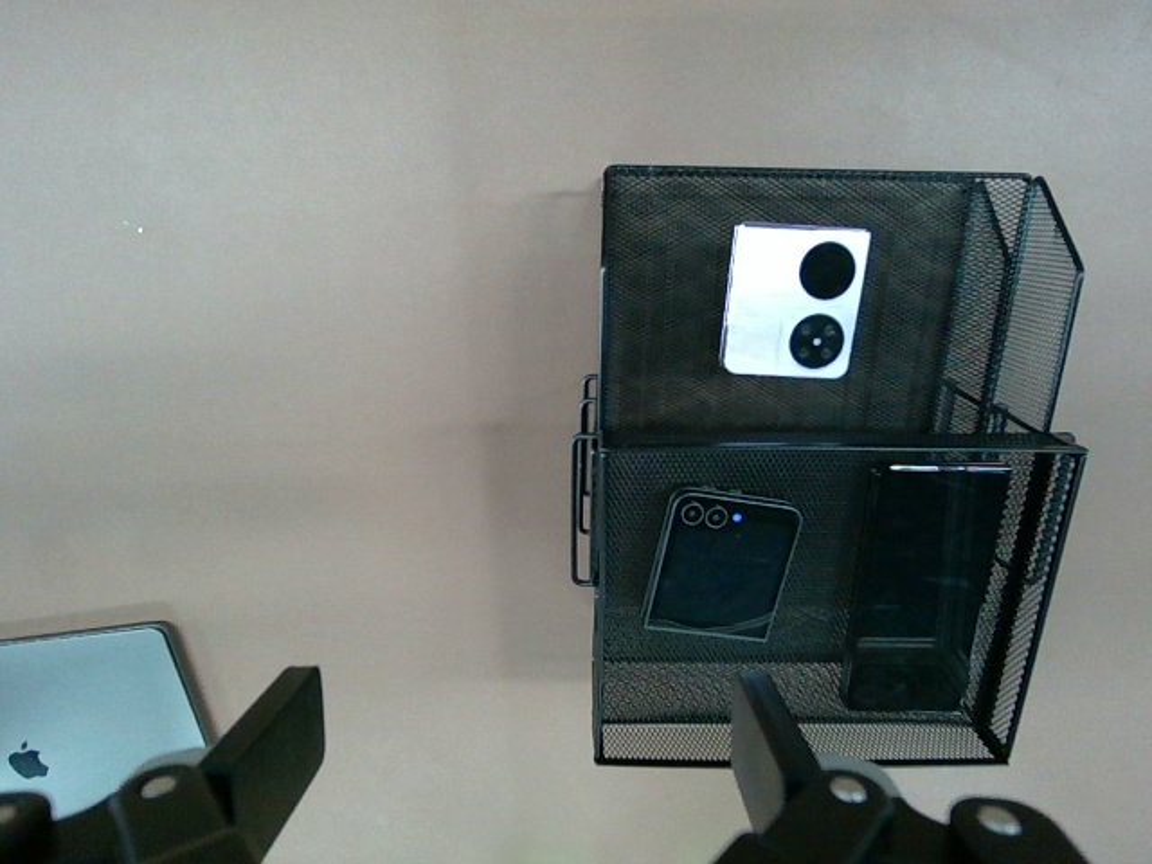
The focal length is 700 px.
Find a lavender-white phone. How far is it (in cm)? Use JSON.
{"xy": [798, 301], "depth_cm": 38.6}
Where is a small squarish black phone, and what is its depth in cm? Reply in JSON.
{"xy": [722, 566], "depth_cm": 37.8}
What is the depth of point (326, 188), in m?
0.45
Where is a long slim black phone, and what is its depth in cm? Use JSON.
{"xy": [926, 585], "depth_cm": 39.1}
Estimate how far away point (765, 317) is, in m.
0.39
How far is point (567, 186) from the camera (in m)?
0.45
